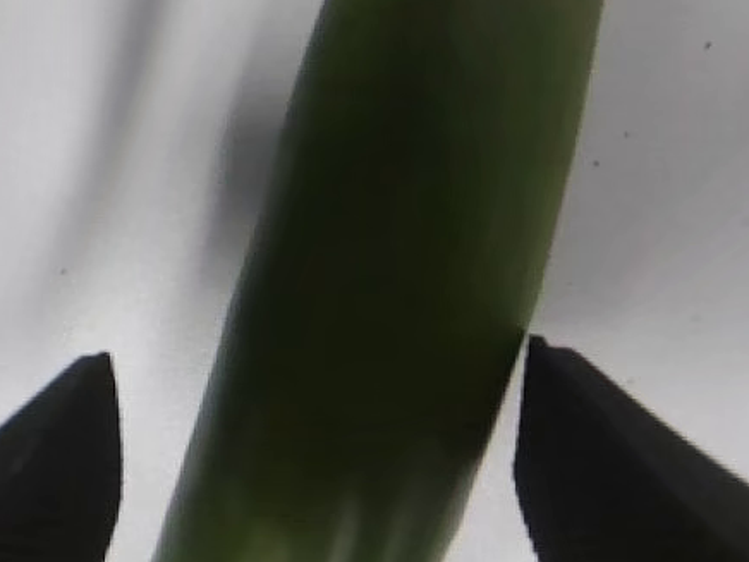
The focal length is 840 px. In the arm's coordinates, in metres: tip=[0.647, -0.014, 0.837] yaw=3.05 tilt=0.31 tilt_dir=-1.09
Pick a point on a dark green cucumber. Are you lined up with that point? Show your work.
Dark green cucumber: pixel (390, 279)
Going straight down, the gripper lands at: (320, 411)
Offset right in the image ≈ 0.010 m
Offset up in the image ≈ 0.021 m
Image right, in the arm's axes = (cos(yaw), sin(yaw)) = (cos(3.05), sin(3.05)) = (-0.996, 0.091)
Image up, in the arm's axes = (-sin(yaw), cos(yaw)) = (-0.091, -0.996)
Move = offset right × image right + offset up × image up = 0.010 × (-0.996, 0.091) + 0.021 × (-0.091, -0.996) = (-0.012, -0.020) m
Target = tip + move = (0.647, -0.014) + (-0.012, -0.020) = (0.635, -0.034) m
Length of the move = √((-0.012)² + (-0.020)²) = 0.023 m
Lined up (within 0.02 m)? 0.023 ≥ 0.02, so no
